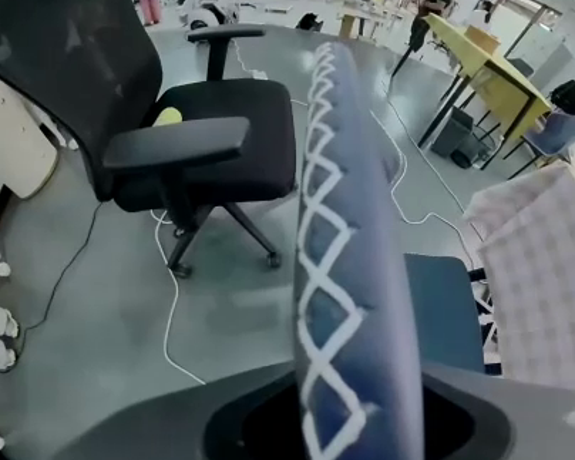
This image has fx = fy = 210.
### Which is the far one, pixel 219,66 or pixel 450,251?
pixel 450,251

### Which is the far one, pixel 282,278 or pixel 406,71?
pixel 406,71

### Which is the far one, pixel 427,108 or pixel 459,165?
pixel 427,108

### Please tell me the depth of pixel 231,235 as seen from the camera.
roughly 0.933 meters

